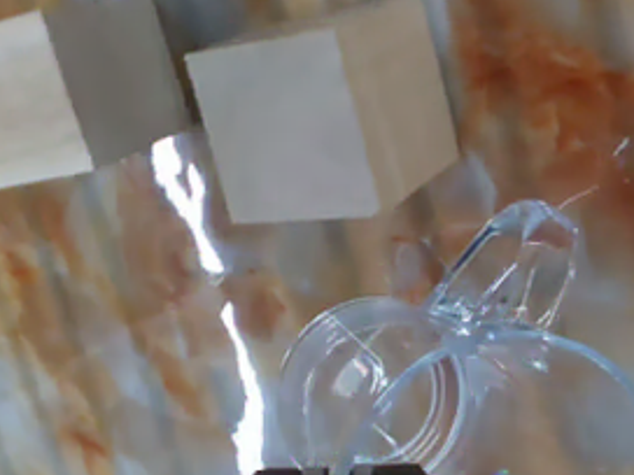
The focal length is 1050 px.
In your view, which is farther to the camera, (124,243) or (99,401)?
(99,401)

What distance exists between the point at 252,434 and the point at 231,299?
6.6cm

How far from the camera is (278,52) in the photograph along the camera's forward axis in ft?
1.051

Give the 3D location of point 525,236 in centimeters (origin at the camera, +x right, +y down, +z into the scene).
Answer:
(7.4, 0.0, 36.9)

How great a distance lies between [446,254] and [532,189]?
0.142 feet

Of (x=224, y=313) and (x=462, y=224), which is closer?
(x=462, y=224)

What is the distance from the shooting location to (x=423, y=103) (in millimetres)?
350

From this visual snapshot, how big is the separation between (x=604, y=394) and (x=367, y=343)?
0.301ft

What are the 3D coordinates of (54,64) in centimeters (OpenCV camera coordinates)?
(-9.1, -6.1, 36.9)

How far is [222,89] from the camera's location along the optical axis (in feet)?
1.105

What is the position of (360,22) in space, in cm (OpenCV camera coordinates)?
(1.3, -6.6, 32.1)

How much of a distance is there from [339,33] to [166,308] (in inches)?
7.86

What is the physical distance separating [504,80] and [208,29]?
12.1 centimetres

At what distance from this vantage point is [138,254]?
1.536 feet

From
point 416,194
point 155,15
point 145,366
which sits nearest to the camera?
point 416,194

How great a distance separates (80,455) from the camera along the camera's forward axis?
0.539 meters

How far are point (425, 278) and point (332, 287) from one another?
0.044m

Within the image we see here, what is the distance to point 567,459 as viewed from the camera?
377 mm

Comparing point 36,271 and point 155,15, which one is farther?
point 36,271

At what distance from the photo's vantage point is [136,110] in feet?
1.310

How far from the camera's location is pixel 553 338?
366mm

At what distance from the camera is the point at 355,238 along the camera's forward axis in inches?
15.95

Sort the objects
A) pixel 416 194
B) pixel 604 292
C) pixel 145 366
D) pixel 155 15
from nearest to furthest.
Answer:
1. pixel 604 292
2. pixel 416 194
3. pixel 155 15
4. pixel 145 366
